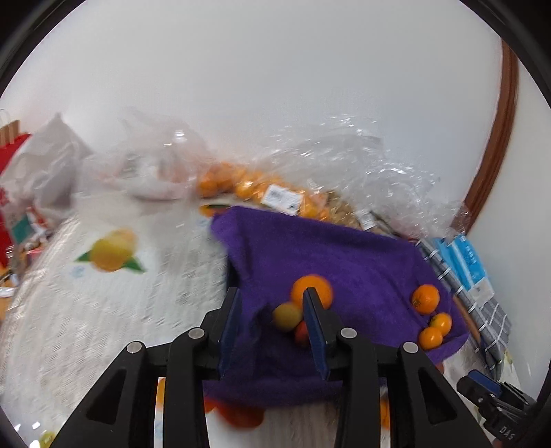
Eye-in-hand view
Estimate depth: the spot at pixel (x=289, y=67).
About 0.298 m
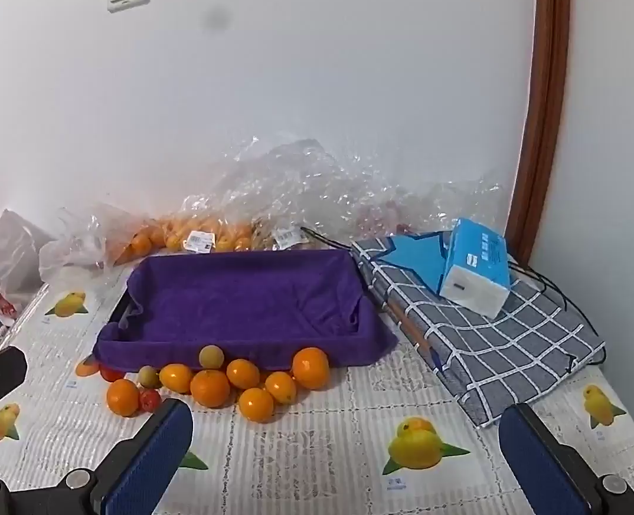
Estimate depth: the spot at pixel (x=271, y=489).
About 0.264 m
